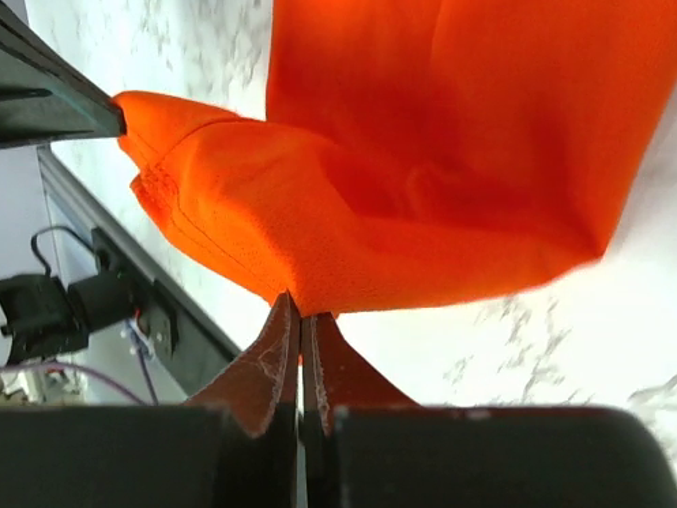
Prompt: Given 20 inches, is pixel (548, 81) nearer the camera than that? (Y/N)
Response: Y.

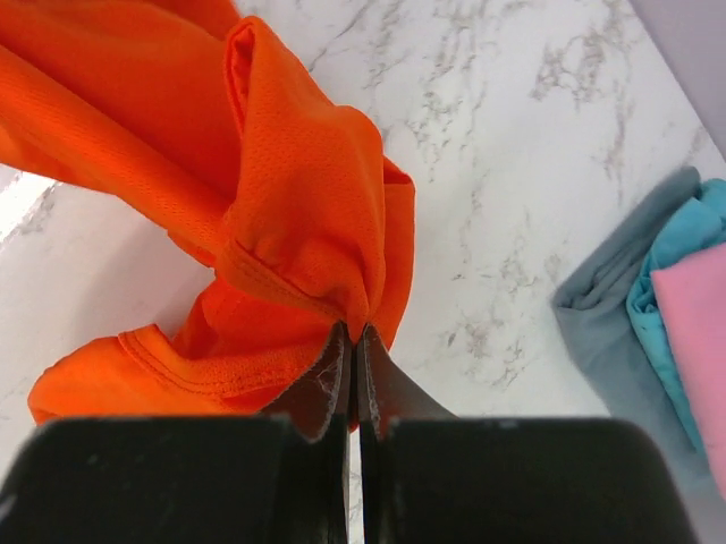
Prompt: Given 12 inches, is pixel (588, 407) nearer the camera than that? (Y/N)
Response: N.

